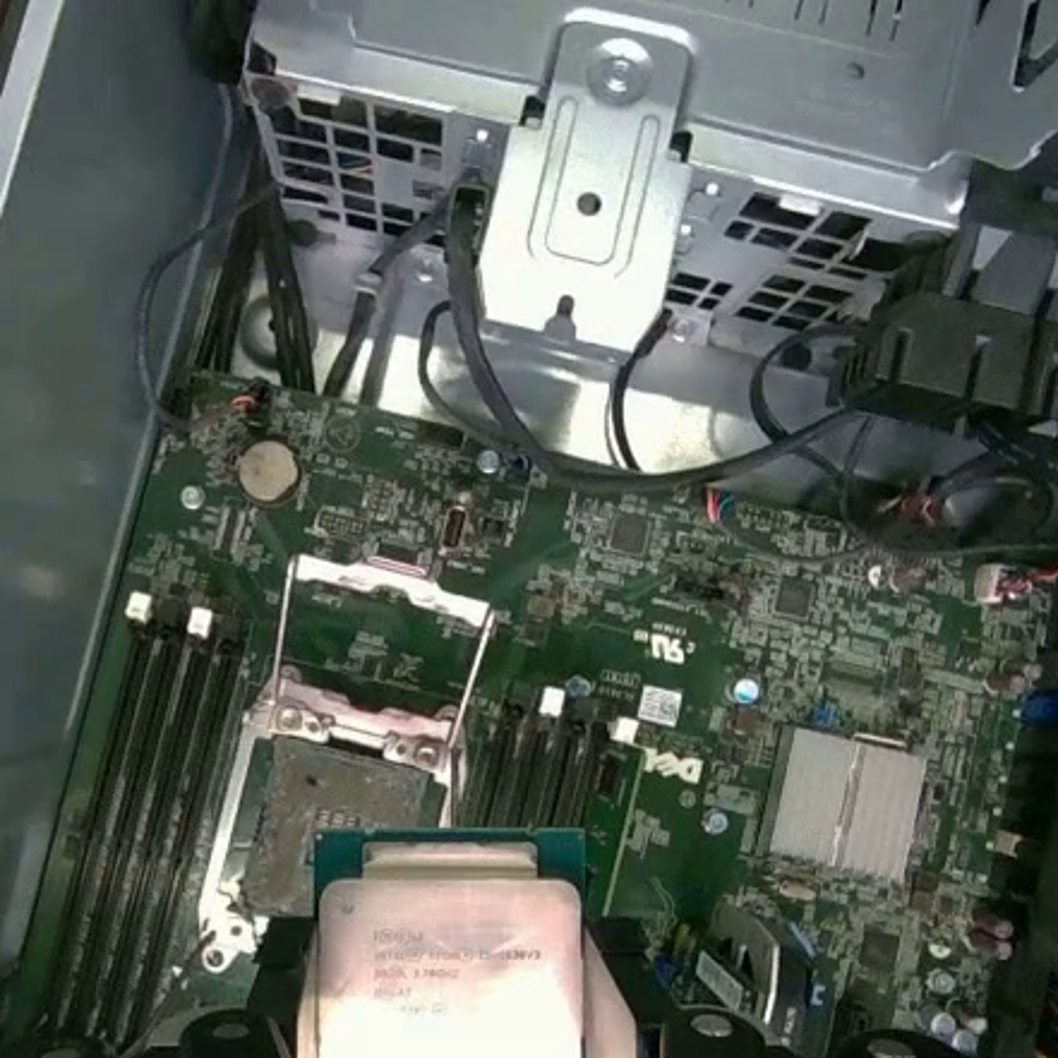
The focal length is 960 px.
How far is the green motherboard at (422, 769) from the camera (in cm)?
31.5
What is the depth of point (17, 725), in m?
0.271
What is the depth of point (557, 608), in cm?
31.8
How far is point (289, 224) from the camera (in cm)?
34.0
